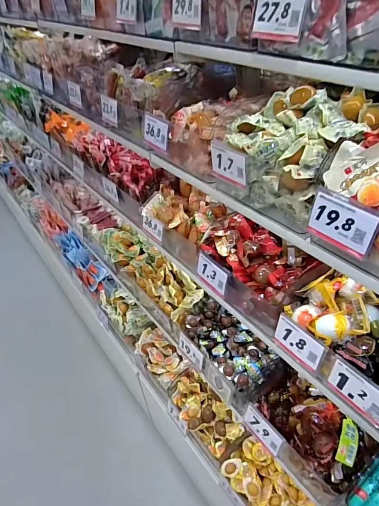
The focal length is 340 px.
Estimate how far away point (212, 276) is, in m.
0.749
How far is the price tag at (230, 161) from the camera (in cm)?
62.8
